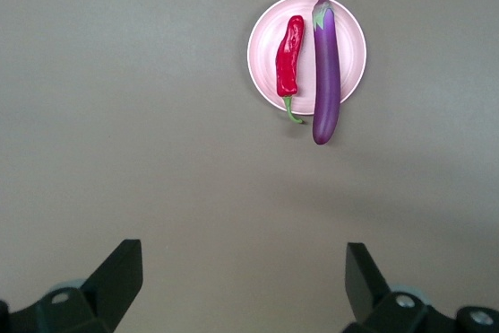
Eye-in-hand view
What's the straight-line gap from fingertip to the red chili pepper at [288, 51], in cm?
45.0
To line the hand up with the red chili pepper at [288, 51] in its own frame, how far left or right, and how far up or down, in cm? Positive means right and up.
(4.5, 15.6)
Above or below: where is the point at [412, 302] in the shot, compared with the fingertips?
below
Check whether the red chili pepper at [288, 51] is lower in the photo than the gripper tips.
no
